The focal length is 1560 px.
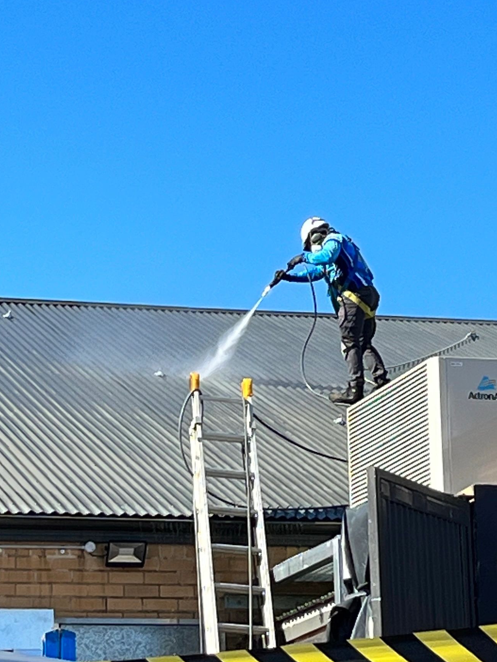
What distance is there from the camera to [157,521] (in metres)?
13.5

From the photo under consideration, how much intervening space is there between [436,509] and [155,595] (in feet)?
18.0

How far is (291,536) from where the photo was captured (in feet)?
45.6

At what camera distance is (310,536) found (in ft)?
45.8

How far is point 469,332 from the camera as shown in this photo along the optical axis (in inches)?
780

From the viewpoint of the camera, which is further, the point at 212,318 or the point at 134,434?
the point at 212,318

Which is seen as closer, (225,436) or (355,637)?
(355,637)

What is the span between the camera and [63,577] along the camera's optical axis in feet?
44.2

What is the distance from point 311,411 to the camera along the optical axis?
16446mm

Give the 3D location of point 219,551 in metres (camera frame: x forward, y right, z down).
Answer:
(10.89, -0.20, 1.53)

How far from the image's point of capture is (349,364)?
45.2ft

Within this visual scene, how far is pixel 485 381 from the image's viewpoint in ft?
31.3

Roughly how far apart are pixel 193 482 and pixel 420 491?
352 cm

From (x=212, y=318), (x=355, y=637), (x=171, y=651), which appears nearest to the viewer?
(x=355, y=637)

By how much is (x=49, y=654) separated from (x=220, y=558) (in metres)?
2.47

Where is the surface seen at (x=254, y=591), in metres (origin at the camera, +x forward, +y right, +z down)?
(10.73, 0.04, 1.78)

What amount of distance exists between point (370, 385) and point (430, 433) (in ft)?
17.4

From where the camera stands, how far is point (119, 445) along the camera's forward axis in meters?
15.0

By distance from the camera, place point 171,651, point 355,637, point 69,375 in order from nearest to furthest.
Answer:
point 355,637, point 171,651, point 69,375

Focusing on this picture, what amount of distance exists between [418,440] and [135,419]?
6.35 metres

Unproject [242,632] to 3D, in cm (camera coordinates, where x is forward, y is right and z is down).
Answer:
(1060, -4, 205)

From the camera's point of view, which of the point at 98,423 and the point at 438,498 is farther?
the point at 98,423

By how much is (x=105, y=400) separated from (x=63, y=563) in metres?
2.89
